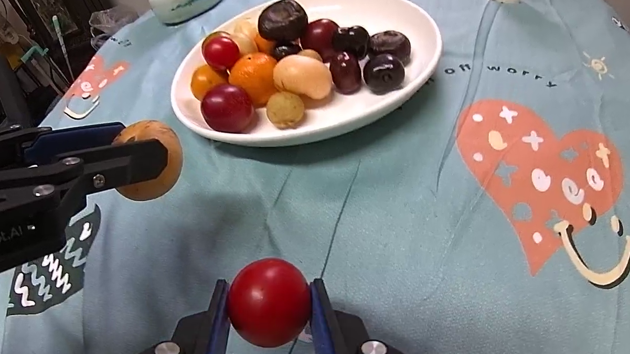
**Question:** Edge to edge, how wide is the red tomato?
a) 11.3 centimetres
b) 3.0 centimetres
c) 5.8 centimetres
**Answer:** b

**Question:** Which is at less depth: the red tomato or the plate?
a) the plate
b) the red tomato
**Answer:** b

